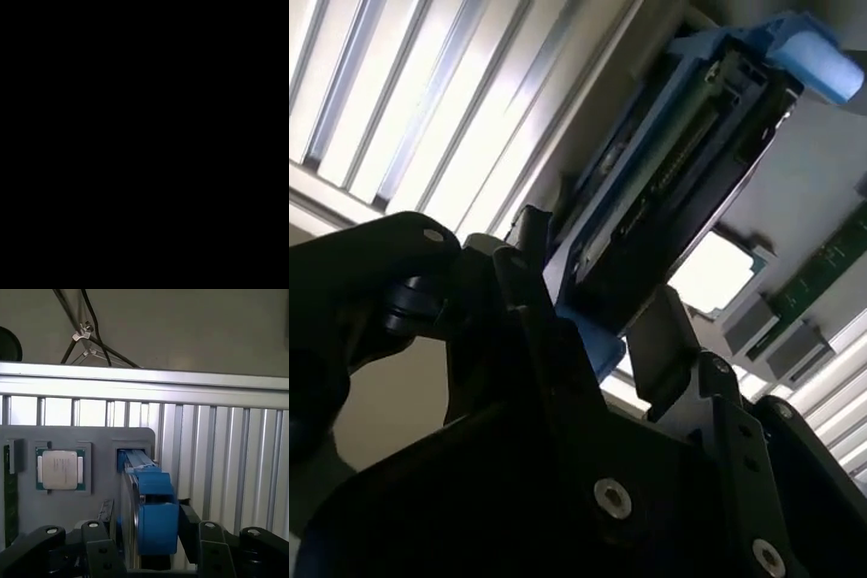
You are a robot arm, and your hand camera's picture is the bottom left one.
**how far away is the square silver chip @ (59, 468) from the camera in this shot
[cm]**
24.9 centimetres.

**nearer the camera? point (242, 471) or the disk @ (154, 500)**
The disk @ (154, 500).

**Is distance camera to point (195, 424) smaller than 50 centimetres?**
Yes.

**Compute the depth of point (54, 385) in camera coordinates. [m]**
0.265 metres.

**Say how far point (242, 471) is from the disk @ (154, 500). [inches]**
8.2 inches.

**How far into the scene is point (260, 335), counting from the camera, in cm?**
114.8 centimetres.

